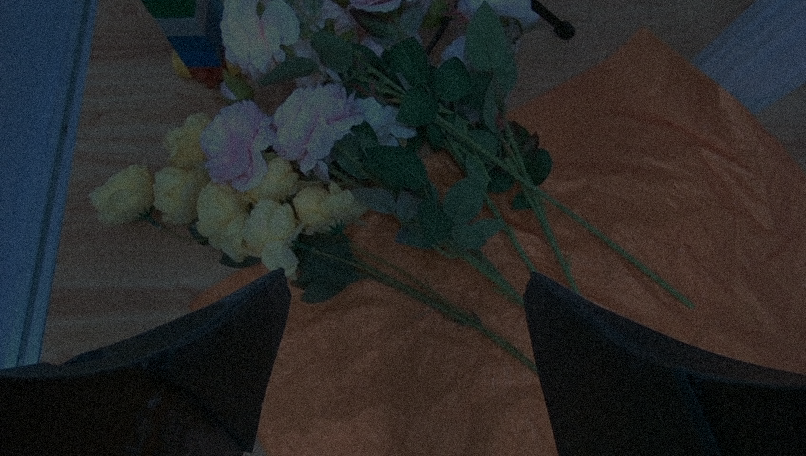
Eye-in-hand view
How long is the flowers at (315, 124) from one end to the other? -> Roughly 70 millimeters.
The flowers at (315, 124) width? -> Roughly 47 millimeters.
